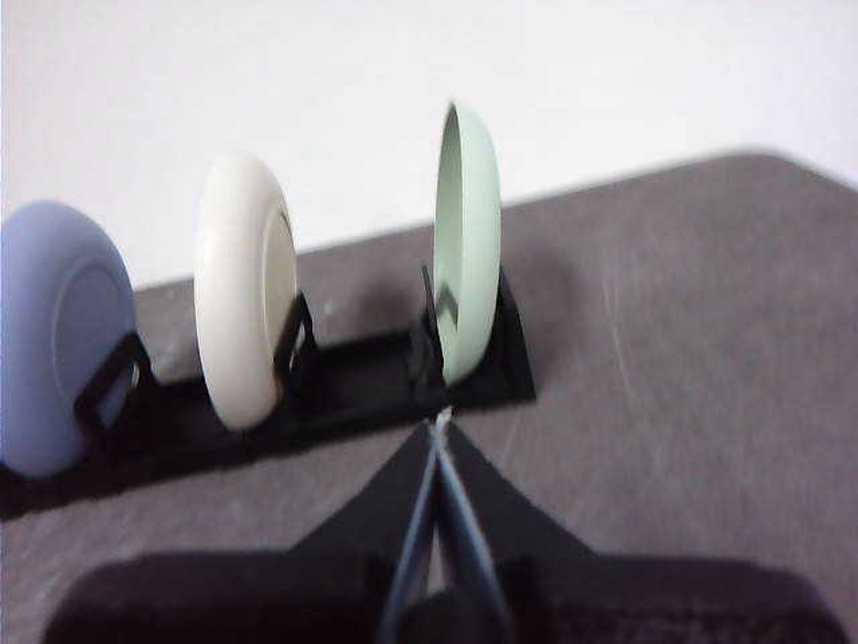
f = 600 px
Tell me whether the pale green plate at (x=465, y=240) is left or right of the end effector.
For alignment with the pale green plate at (x=465, y=240), the direction of travel is right.
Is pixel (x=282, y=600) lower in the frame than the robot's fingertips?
Yes.
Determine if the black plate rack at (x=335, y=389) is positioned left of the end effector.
yes
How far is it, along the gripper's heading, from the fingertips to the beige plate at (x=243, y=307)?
Measured along the approach axis, the fingertips are short of the beige plate at (x=243, y=307) by 21.6 cm.
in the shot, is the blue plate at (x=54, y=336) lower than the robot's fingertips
No.
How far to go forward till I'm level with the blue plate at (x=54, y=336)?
Projected onto the approach axis, the distance from the fingertips to the blue plate at (x=54, y=336) comes to 24.7 cm.
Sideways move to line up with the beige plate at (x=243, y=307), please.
For the fingers to line up with the beige plate at (x=243, y=307), the hand should shift 11.4 cm left.
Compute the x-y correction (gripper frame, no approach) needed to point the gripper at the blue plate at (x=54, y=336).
The in-plane displacement from the gripper axis to the blue plate at (x=54, y=336) amounts to 24.8 cm left and 7.9 cm down.
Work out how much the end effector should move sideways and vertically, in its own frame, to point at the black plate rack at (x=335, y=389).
The alignment correction needed for the black plate rack at (x=335, y=389) in the end effector's frame is 8.3 cm left and 15.7 cm down.
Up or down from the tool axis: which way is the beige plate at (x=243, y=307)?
In the gripper frame, the vertical direction toward the beige plate at (x=243, y=307) is down.
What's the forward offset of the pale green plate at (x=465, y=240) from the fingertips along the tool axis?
The forward distance from the fingertips along the approach axis to the pale green plate at (x=465, y=240) is 21.5 cm.
